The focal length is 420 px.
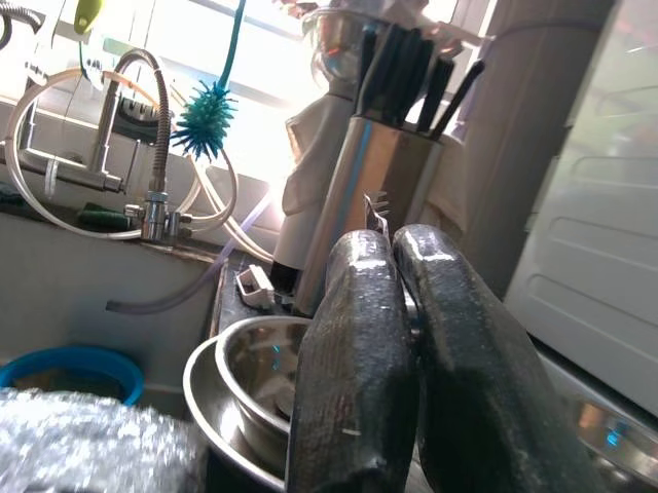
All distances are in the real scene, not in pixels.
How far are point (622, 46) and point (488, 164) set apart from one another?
9.18 inches

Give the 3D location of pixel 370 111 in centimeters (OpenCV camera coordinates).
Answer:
(4.2, -13.7, 44.3)

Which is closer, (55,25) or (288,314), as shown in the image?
(288,314)

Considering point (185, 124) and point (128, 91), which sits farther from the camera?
point (128, 91)

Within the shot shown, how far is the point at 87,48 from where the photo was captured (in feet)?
1.715

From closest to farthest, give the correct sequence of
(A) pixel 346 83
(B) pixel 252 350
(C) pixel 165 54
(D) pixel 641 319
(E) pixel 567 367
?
(B) pixel 252 350
(D) pixel 641 319
(E) pixel 567 367
(A) pixel 346 83
(C) pixel 165 54

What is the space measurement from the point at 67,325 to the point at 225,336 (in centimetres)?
45.6

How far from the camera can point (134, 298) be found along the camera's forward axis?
1.926 feet

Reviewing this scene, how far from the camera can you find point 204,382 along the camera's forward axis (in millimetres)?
232

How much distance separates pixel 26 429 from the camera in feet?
0.546

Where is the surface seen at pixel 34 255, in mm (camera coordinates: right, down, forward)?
(-403, 24, 550)

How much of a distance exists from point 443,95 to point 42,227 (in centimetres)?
54.2

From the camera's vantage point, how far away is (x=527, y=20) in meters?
0.661

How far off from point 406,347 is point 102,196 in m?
0.626

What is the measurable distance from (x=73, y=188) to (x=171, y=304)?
21.0cm

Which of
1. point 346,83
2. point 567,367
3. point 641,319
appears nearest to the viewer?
point 641,319

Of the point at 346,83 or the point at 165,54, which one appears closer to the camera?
the point at 346,83

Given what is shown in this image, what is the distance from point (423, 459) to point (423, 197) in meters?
0.401

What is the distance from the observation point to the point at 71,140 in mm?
587

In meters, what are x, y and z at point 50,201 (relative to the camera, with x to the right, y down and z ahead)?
(-0.388, -0.050, 0.562)

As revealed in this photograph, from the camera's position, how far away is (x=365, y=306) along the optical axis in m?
0.063

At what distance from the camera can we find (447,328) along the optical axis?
0.060 metres

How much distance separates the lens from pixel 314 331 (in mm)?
64
